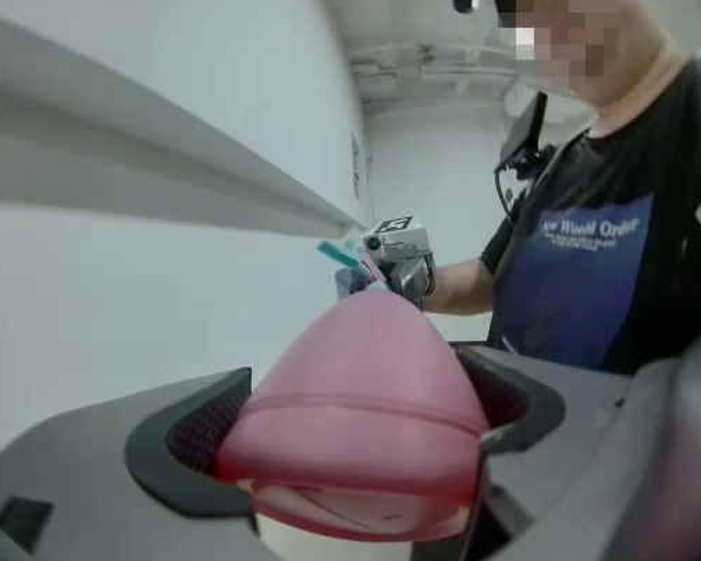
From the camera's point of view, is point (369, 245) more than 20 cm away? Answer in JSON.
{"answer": true}
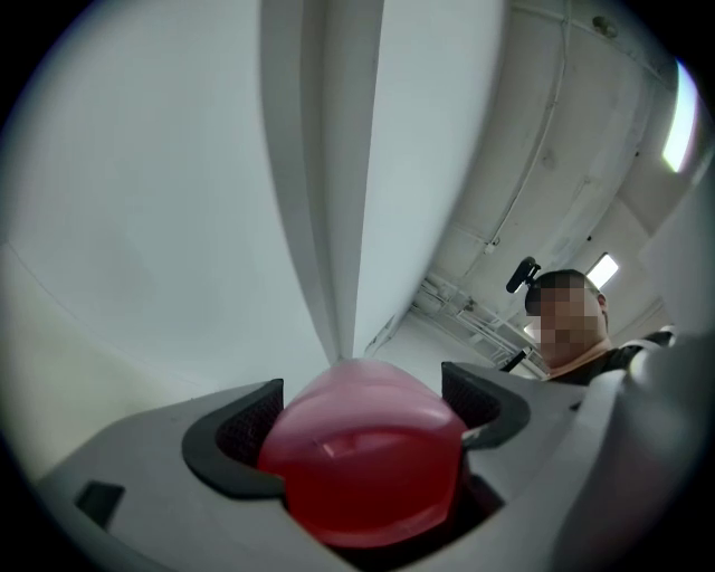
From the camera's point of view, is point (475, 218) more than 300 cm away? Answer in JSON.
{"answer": false}
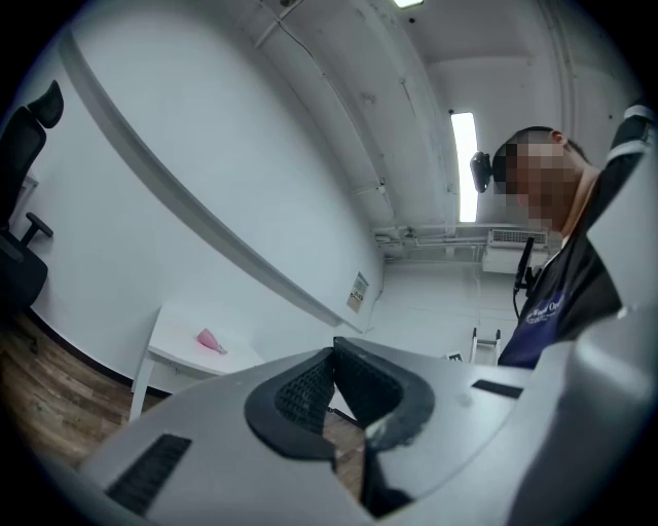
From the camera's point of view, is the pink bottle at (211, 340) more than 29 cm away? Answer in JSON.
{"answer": true}
